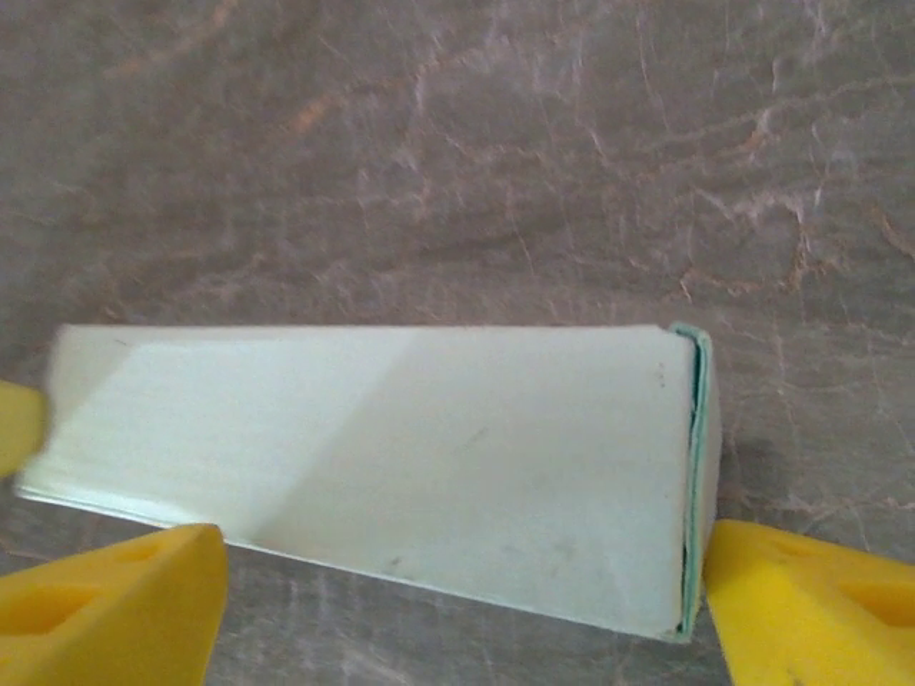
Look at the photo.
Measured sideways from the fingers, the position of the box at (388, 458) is 0.5 in left.
